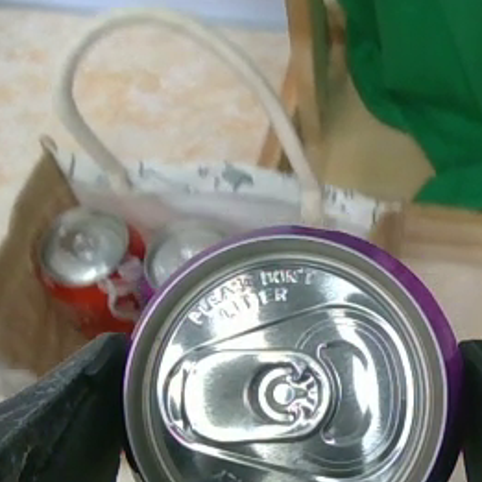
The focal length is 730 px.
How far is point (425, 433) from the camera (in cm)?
12.1
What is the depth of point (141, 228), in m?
0.455
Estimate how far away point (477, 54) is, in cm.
45.8
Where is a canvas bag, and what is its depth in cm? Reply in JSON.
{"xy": [8, 335], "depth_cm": 39.9}
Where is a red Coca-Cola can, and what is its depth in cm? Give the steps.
Pixel: (89, 253)
Endpoints: (37, 270), (140, 274)
Apparent size = √((140 − 37)² + (274 − 270)²) = 103 px
Actual size ≈ 5.9 cm
Depth = focal length × actual size ÷ apparent size = 730 × 5.9 ÷ 103 = 41.8 cm
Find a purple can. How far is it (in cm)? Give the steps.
Pixel: (294, 372)
Endpoints: (124, 403), (458, 403)
Apparent size = 458 − 124 = 334 px
Actual size ≈ 5.7 cm
Depth = focal length × actual size ÷ apparent size = 730 × 5.7 ÷ 334 = 12.5 cm
